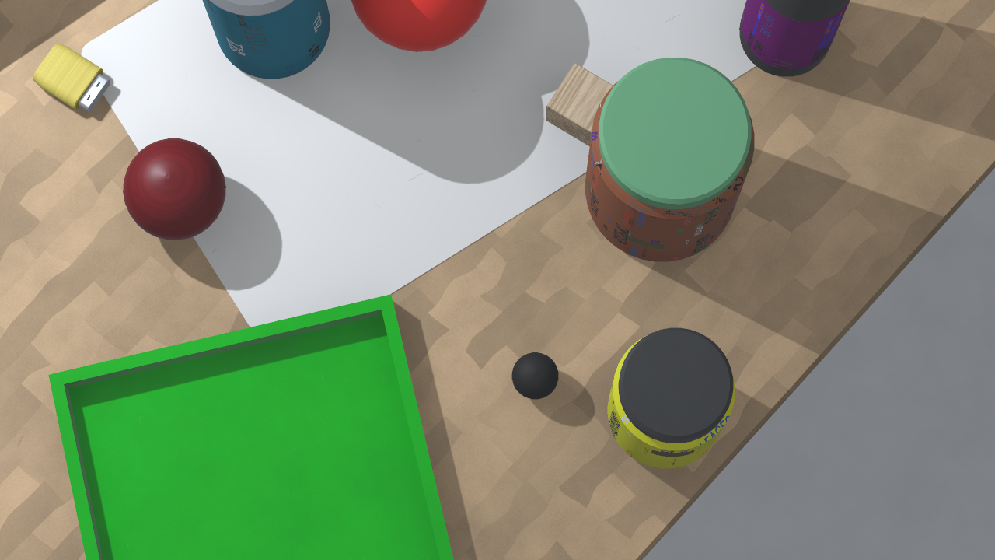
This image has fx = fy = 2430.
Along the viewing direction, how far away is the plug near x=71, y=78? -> About 1.38m
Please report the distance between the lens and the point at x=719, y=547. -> About 2.26m
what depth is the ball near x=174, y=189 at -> About 1.32m
